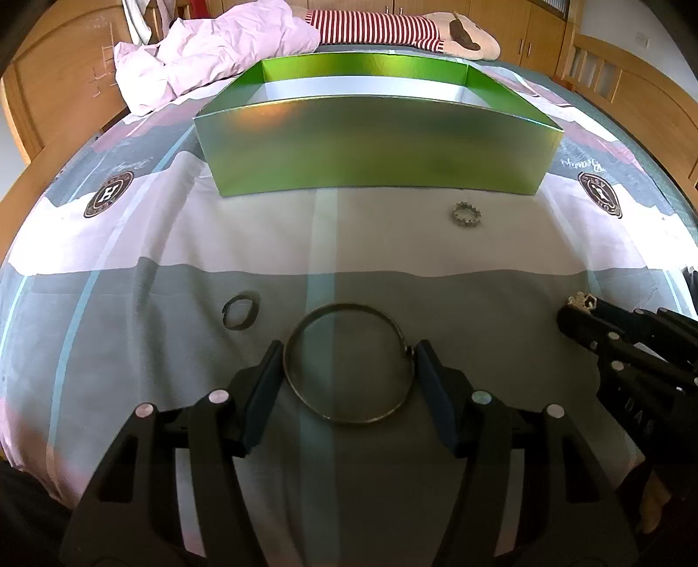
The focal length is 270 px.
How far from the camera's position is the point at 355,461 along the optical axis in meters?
0.09

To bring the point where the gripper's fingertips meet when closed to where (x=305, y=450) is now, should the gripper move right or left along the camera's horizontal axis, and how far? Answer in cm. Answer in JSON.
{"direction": "left", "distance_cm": 1.8}

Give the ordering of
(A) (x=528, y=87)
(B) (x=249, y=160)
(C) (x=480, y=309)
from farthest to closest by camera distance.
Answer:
(A) (x=528, y=87) > (B) (x=249, y=160) > (C) (x=480, y=309)

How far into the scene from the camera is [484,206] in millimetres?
183

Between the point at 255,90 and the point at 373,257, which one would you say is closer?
the point at 373,257

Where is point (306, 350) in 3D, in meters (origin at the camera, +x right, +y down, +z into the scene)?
(-0.020, 0.035, 0.124)

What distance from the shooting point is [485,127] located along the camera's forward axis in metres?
0.14

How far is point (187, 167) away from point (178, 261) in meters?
0.12

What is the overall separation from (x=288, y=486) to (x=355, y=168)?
0.19 meters

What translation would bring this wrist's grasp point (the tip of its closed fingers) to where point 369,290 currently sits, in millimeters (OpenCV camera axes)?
(11, -28, 12)

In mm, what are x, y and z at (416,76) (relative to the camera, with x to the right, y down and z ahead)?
(88, -258, 268)

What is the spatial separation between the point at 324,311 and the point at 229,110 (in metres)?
0.13

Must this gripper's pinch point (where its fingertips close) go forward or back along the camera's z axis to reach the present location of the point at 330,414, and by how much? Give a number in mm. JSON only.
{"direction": "back", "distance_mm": 24}

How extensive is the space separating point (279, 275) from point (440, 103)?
14.4 cm

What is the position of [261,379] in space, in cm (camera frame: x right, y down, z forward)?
(-3.0, 3.6, 8.5)

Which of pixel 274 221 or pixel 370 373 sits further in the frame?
pixel 274 221

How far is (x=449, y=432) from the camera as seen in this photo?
6.6 cm

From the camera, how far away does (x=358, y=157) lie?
170mm

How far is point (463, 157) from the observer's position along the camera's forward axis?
168 mm

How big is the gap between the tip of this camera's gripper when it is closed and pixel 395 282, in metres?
0.04

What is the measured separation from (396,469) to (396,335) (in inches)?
2.55

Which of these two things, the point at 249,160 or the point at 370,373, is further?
the point at 249,160

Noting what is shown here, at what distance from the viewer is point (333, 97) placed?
5.17 inches

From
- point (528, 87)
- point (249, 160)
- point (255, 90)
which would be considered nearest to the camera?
point (249, 160)

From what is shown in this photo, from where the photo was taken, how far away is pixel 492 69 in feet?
1.79

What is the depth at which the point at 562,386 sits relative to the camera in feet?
0.35

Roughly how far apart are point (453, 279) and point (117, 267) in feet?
0.79
